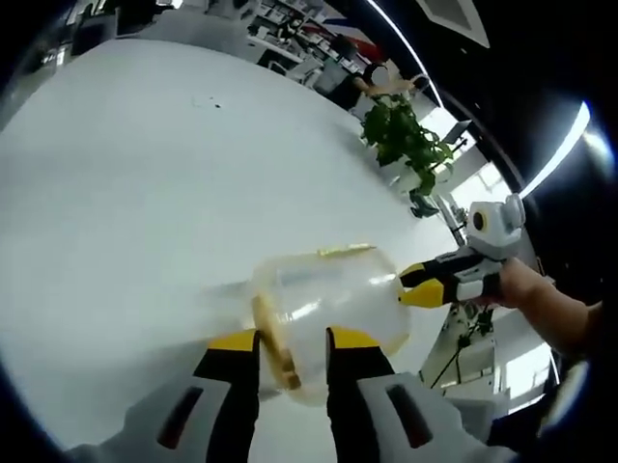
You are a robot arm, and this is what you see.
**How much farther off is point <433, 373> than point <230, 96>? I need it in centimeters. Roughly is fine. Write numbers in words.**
One hundred thirty-five centimetres.

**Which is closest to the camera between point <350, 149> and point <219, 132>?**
Point <219, 132>.

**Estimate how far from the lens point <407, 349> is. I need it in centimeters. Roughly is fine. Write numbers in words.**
Twenty-nine centimetres.

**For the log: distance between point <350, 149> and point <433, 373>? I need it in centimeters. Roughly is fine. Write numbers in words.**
Two hundred seventy-six centimetres.

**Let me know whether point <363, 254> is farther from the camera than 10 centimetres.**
Yes.

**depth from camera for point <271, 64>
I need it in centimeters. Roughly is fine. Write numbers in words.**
Two hundred fourteen centimetres.

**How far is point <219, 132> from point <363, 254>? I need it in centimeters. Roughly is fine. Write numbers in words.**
Twenty-eight centimetres.

